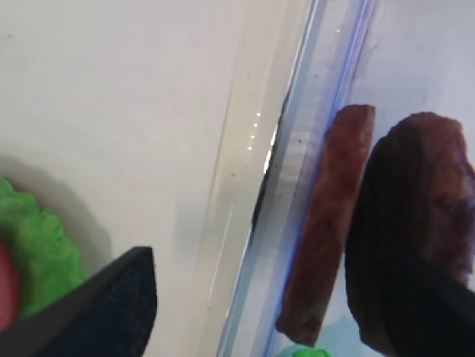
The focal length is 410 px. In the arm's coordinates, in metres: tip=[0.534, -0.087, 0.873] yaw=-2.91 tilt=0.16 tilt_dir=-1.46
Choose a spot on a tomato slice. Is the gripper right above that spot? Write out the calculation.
Tomato slice: pixel (10, 281)
Going straight down, the gripper lands at: (265, 199)
Offset right in the image ≈ -0.112 m
Offset up in the image ≈ -0.030 m
Image right, in the arm's axes = (cos(yaw), sin(yaw)) = (cos(-2.91), sin(-2.91)) = (-0.973, -0.230)
Image up, in the arm's axes = (-sin(yaw), cos(yaw)) = (0.230, -0.973)
Move = offset right × image right + offset up × image up = -0.112 × (-0.973, -0.230) + (-0.030) × (0.230, -0.973) = (0.102, 0.055) m
Target = tip + move = (0.534, -0.087) + (0.102, 0.055) = (0.636, -0.032) m
Length of the move = √(0.102² + 0.055²) = 0.116 m
Lined up (within 0.02 m)? 0.116 ≥ 0.02, so no
